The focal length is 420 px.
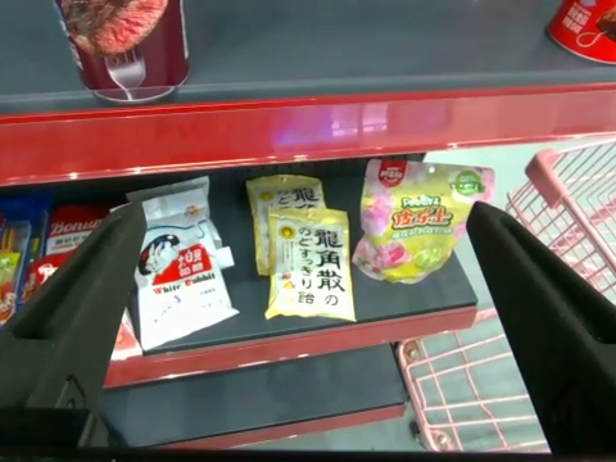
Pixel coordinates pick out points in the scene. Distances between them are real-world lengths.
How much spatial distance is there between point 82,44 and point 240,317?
1.507 ft

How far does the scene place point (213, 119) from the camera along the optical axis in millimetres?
253

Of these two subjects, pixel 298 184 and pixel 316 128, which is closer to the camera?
pixel 316 128

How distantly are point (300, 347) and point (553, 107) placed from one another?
450 mm

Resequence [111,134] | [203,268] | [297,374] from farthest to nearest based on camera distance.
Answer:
[297,374], [203,268], [111,134]

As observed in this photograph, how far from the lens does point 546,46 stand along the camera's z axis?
0.338 meters

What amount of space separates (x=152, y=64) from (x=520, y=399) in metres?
1.159

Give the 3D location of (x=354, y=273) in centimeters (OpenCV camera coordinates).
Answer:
(7.3, 6.9, 68.5)

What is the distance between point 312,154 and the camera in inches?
11.09

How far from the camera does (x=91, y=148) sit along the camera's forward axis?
0.786 feet

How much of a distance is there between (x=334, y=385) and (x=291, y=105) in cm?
83.3

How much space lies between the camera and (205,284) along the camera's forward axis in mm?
604

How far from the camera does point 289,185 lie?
74.5 cm

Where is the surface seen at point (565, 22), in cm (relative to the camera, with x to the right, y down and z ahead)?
(19.6, -16.0, 34.2)

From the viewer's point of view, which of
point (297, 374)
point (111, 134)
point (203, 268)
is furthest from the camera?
point (297, 374)

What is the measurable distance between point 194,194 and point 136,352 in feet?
0.804

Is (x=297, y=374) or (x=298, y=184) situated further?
(x=297, y=374)

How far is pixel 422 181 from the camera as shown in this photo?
1.903ft

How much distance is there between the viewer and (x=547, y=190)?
0.574 metres

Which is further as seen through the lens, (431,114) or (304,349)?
(304,349)

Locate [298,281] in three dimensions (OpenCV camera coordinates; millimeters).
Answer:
(-15, 76, 634)

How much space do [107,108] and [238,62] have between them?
0.289 ft

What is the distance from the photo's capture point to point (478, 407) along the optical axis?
103.1 cm
